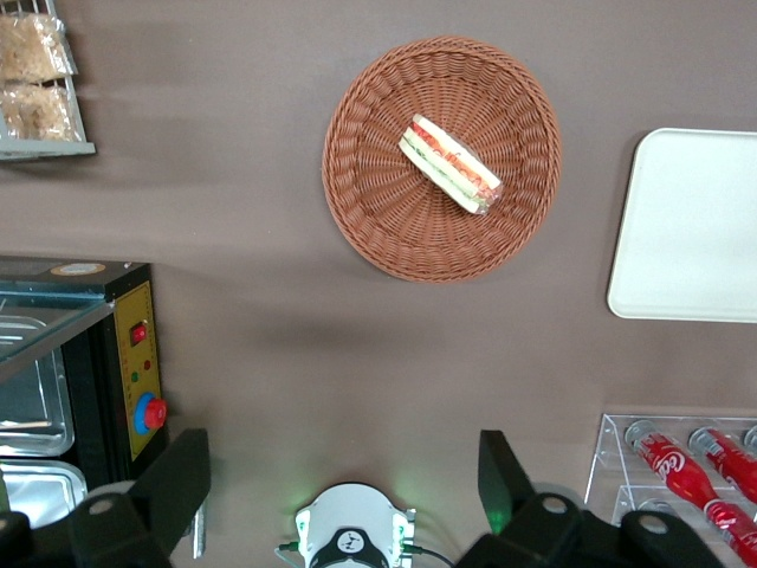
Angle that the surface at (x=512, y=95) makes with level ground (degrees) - 58°
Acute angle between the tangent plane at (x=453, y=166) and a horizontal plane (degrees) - 43°
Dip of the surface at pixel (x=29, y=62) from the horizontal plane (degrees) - 3°
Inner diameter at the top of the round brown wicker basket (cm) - 26.2 centimeters
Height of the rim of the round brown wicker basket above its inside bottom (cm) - 4.7 centimeters
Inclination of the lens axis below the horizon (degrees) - 74°
